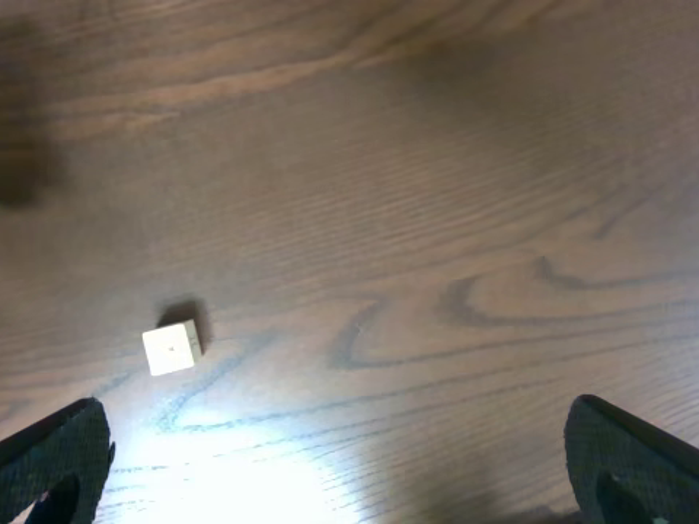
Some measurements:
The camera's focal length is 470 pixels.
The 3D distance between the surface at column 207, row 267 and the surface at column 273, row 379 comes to 98 mm.
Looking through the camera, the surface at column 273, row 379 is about 357 mm away.
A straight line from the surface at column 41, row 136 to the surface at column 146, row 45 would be 105 mm long.
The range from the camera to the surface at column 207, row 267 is 354 mm.
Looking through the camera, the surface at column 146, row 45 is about 353 mm away.
